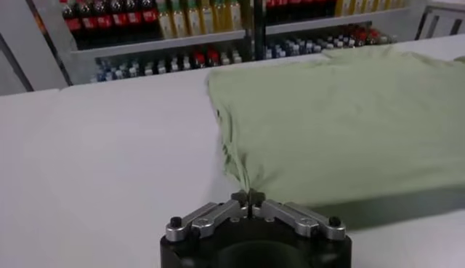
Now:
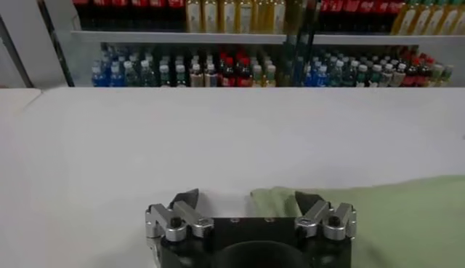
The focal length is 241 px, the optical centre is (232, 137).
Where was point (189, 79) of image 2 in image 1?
hidden
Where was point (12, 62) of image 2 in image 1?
[24, 87]
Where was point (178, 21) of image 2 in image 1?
[154, 32]
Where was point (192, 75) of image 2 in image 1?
hidden
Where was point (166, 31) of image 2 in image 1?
[145, 41]
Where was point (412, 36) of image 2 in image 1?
[354, 15]
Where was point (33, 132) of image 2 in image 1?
[61, 109]
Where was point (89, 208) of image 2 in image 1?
[96, 133]
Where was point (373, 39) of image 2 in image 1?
[319, 23]
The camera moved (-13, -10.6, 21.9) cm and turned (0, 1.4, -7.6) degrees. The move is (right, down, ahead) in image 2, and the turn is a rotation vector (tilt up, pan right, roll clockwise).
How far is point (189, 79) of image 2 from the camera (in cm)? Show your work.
In image 1: hidden, so can't triangulate
Depth ≈ 115.2 cm
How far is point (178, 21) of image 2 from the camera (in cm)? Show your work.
In image 1: (154, 32)
Lens distortion: small
Corrected for the turn = (154, 32) rotated by (0, -1.4, 7.6) degrees = (162, 21)
Parallax in x = 162 − 178 = -16 px
Pixels from centre = 162 − 232 = -70 px
Depth = (focal length × move right − pixels from centre × move ahead) ÷ parallax = (241 × (-13) − (-70) × 21.9) ÷ (-16) = (-3133 − (-1533)) ÷ (-16) = -1600 ÷ (-16) = 100.0 cm
